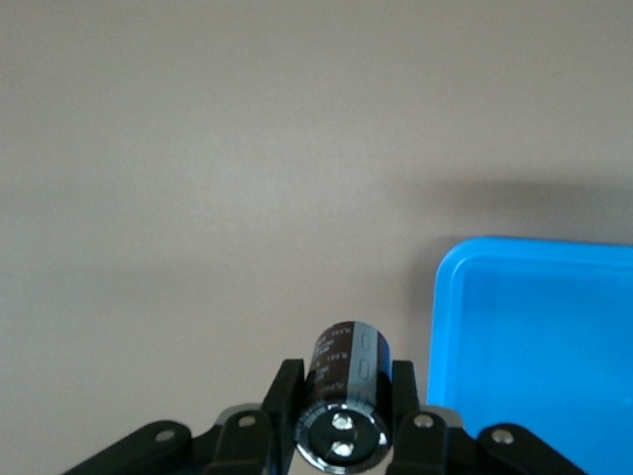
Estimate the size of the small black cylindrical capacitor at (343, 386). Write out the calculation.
True span ~ 5.1 cm
Edges: (343, 322), (343, 474)
Span in pixels = 474 - 322 = 152 px
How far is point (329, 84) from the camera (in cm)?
38.1
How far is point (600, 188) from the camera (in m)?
0.363
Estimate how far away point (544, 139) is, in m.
0.364
